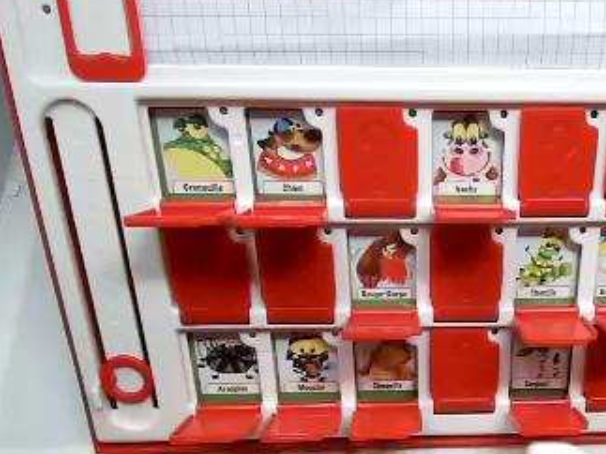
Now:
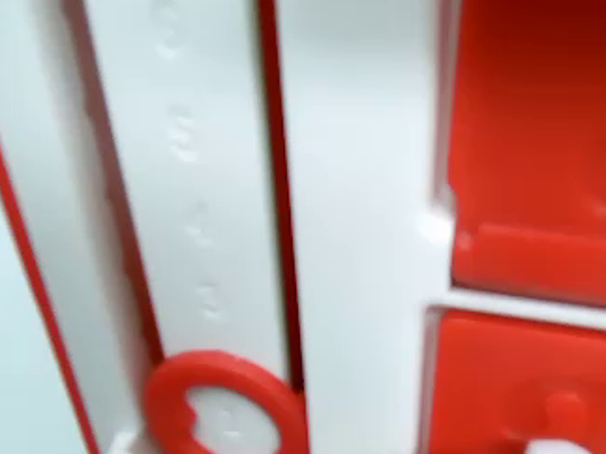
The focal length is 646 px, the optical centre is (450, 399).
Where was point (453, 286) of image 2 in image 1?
[183, 324]
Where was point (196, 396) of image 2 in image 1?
[117, 371]
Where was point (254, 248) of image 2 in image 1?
[130, 323]
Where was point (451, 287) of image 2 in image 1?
[182, 324]
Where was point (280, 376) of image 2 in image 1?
[142, 359]
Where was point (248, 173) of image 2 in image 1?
[127, 305]
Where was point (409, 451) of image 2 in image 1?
[184, 376]
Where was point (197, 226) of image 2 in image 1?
[115, 319]
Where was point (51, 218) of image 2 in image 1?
[75, 323]
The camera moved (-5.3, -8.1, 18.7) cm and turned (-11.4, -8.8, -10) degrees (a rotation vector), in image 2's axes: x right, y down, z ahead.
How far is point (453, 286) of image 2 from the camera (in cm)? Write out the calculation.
Match in image 1: (183, 324)
Lens distortion: small
With the camera's turn undone = (183, 324) rotated by (11.4, 8.8, 10) degrees = (311, 159)
Shift in x = 311 − 453 = -142 px
Pixels from centre = 311 − 450 = -139 px
Depth = (focal length × move right − pixels from centre × move ahead) ÷ shift = (646 × (-5.3) − (-139) × 18.7) ÷ (-142) = (-3423.8 − (-2599.3)) ÷ (-142) = -824.5 ÷ (-142) = 5.8 cm
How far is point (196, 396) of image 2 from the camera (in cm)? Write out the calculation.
Match in image 1: (117, 371)
Lens distortion: small
With the camera's turn undone = (117, 371) rotated by (11.4, 8.8, 10) degrees = (245, 198)
Shift in y = 198 − 396 = -198 px
Pixels from centre = 198 − 399 = -201 px
Depth = (focal length × move down − pixels from centre × move ahead) ÷ shift = (646 × (-8.1) − (-201) × 18.7) ÷ (-198) = (-5232.6 − (-3758.7)) ÷ (-198) = -1473.9 ÷ (-198) = 7.4 cm
